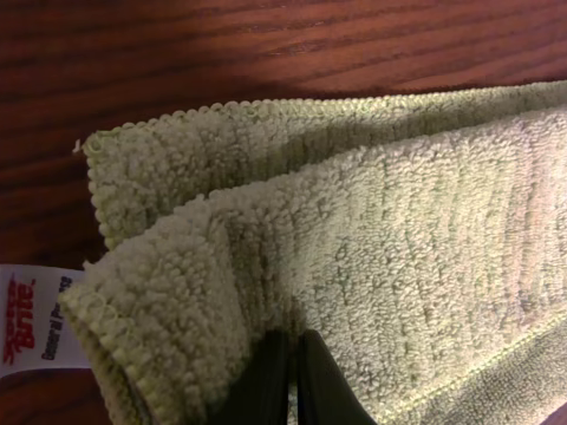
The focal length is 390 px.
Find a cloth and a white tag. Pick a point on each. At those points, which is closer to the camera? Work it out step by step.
Cloth: at (430, 226), depth ≈ 10.9 cm
White tag: at (31, 342), depth ≈ 7.6 cm
Comparison: 7.6 < 10.9
Closer: white tag
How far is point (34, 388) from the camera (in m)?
0.080
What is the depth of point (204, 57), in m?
0.094
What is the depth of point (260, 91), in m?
0.101
